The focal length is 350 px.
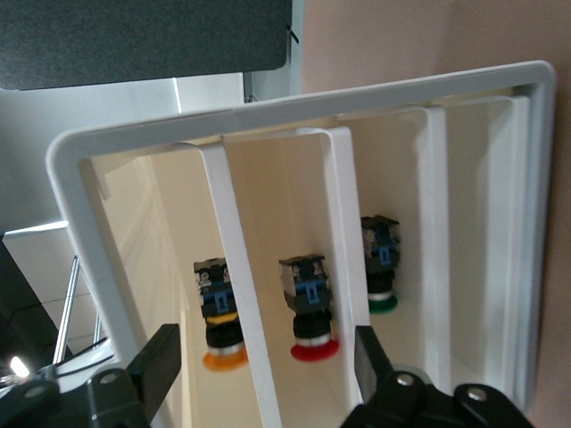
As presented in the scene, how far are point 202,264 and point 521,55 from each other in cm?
27.6

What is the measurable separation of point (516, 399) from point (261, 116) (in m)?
0.316

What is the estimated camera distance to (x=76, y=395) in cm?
10.9

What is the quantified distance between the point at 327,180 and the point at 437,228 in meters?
0.085

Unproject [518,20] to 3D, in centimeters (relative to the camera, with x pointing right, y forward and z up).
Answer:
(16.2, 24.2, 13.9)

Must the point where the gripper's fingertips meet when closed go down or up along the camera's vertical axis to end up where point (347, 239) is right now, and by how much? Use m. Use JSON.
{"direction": "up", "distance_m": 0.050}

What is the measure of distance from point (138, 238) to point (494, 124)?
262mm

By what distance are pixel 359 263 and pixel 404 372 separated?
98 millimetres

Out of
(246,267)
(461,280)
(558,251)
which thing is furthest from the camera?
(461,280)

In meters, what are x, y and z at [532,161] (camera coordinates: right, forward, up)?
(0.165, 0.232, 0.038)

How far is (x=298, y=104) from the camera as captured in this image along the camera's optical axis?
0.170 m

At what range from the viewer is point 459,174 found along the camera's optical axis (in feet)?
0.921

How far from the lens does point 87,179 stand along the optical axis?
15.4 cm

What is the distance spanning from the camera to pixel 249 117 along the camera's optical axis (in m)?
0.164

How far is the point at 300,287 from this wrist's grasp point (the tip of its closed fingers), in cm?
9.6

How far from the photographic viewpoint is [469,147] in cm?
26.4

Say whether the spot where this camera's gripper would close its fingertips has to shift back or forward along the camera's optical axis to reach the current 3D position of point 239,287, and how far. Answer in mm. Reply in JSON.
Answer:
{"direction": "forward", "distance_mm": 21}

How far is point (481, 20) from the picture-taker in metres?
0.269

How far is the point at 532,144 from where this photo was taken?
0.753 ft

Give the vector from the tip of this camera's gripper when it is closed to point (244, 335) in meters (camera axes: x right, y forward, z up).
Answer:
(-0.014, 0.029, -0.004)

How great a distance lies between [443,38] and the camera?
306 millimetres

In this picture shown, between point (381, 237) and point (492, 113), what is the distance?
0.118 m

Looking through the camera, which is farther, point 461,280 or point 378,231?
point 461,280

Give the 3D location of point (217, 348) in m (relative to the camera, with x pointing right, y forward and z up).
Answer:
(-0.051, 0.248, -0.094)

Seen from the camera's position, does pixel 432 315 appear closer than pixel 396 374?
No

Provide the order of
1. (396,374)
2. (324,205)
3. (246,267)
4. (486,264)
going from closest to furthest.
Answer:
(396,374), (246,267), (324,205), (486,264)

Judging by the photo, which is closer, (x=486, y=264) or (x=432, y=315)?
(x=432, y=315)
